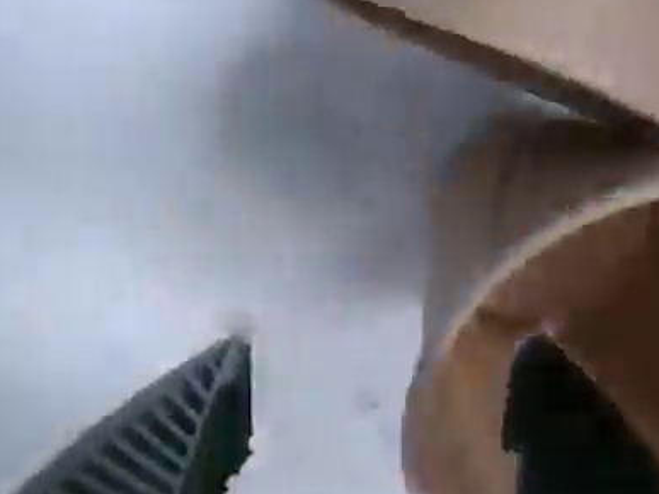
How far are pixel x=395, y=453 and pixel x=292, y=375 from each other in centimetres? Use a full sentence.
The straight-line distance between pixel x=395, y=453 and pixel x=292, y=375 is 3.9 cm.
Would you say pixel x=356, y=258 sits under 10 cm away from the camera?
no
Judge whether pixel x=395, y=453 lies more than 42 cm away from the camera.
no
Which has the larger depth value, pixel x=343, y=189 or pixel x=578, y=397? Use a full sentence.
As for pixel x=343, y=189 and pixel x=578, y=397, the farther away is pixel x=343, y=189.
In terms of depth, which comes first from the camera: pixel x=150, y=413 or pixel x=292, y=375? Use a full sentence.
Of pixel x=150, y=413 and pixel x=292, y=375, nearest the camera position is pixel x=150, y=413.
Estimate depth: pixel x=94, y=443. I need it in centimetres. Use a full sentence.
The scene depth at pixel x=94, y=443 is 10.2 cm.
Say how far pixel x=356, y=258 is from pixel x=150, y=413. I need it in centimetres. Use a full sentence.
The 3D distance between pixel x=356, y=258 and pixel x=150, y=413 comes to 10.0 cm.
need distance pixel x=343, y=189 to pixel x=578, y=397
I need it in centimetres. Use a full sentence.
Pixel x=578, y=397 lies at a distance from pixel x=343, y=189 of about 9.5 cm.
